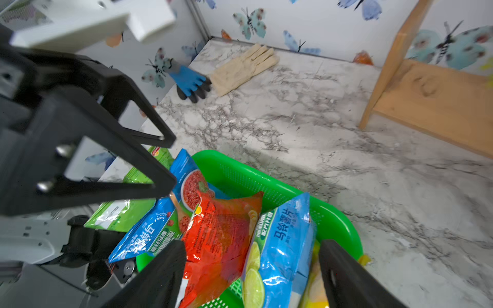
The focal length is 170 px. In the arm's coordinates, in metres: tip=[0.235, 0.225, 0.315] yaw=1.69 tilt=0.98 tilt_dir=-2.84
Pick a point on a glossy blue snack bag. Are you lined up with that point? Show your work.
Glossy blue snack bag: pixel (276, 270)
Going straight down, the gripper lands at: (275, 251)
Gap right in the picture ≈ 0.000 m
Gap up in the picture ≈ -0.017 m
Picture right, in the arm's axes = (cos(yaw), sin(yaw)) = (cos(1.69), sin(1.69)) = (-0.119, 0.993)
Picture up, in the arm's axes = (-sin(yaw), cos(yaw)) = (-0.993, -0.119)
Move = gap right × picture right + gap up × picture up = 0.000 × (-0.119, 0.993) + (-0.017) × (-0.993, -0.119) = (0.017, 0.002) m
New position = tip + move = (0.235, 0.225) + (0.017, 0.002) = (0.252, 0.227) m
Distance to move = √(0.017² + 0.002²) = 0.017 m
Lined up (within 0.02 m)? 0.017 < 0.02, so yes
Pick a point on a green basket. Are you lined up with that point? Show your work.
Green basket: pixel (240, 181)
Going straight down, the gripper lands at: (275, 251)
Gap right in the picture ≈ -0.090 m
Gap up in the picture ≈ 0.133 m
Picture right, in the arm's axes = (cos(yaw), sin(yaw)) = (cos(1.69), sin(1.69)) = (-0.119, 0.993)
Picture up, in the arm's axes = (-sin(yaw), cos(yaw)) = (-0.993, -0.119)
Move = gap right × picture right + gap up × picture up = -0.090 × (-0.119, 0.993) + 0.133 × (-0.993, -0.119) = (-0.121, -0.105) m
New position = tip + move = (0.235, 0.225) + (-0.121, -0.105) = (0.114, 0.120) m
Distance to move = √((-0.121)² + (-0.105)²) = 0.160 m
Lined up (within 0.02 m)? 0.160 ≥ 0.02, so no
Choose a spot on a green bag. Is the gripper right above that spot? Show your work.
Green bag: pixel (119, 214)
Going straight down, the gripper lands at: (275, 251)
Gap right in the picture ≈ -0.212 m
Gap up in the picture ≈ 0.040 m
Picture right, in the arm's axes = (cos(yaw), sin(yaw)) = (cos(1.69), sin(1.69)) = (-0.119, 0.993)
Picture up, in the arm's axes = (-sin(yaw), cos(yaw)) = (-0.993, -0.119)
Move = gap right × picture right + gap up × picture up = -0.212 × (-0.119, 0.993) + 0.040 × (-0.993, -0.119) = (-0.014, -0.215) m
New position = tip + move = (0.235, 0.225) + (-0.014, -0.215) = (0.221, 0.010) m
Distance to move = √((-0.014)² + (-0.215)²) = 0.215 m
Lined up (within 0.02 m)? 0.215 ≥ 0.02, so no
